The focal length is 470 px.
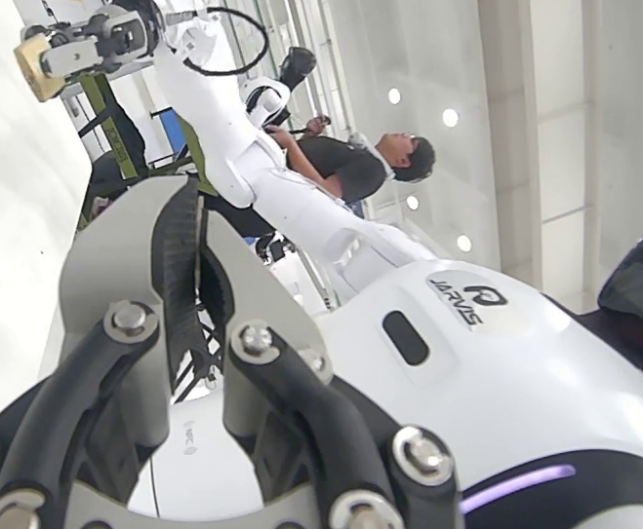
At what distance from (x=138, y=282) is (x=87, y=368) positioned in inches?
0.86

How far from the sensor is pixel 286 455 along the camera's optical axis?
8.4 centimetres

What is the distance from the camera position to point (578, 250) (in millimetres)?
4741

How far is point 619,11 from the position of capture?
133.80 inches

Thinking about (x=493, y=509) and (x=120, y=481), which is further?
(x=493, y=509)

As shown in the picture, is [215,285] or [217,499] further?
[217,499]

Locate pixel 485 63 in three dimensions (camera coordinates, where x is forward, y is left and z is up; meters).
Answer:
(4.345, -1.436, 1.768)

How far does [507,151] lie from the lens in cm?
465.6

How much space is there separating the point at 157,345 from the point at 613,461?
0.395 meters

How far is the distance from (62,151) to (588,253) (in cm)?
488.2

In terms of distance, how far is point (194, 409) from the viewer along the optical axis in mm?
486

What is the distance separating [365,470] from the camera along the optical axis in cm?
7.2

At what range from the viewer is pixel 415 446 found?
8.2cm

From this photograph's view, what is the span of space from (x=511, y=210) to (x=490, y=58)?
1.470 meters

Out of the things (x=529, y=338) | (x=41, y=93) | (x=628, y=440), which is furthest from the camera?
(x=529, y=338)

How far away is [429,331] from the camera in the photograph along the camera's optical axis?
1.448 ft

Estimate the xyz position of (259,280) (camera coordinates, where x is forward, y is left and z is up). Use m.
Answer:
(0.108, 0.014, -0.004)

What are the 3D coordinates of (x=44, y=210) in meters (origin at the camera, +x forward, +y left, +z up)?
(0.534, 0.350, 0.065)

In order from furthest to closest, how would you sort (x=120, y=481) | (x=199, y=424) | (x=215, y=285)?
(x=199, y=424), (x=215, y=285), (x=120, y=481)

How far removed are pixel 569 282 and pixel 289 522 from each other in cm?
534.7

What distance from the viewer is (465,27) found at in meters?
4.305

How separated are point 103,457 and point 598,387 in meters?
0.415

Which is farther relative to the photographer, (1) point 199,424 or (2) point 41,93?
(1) point 199,424
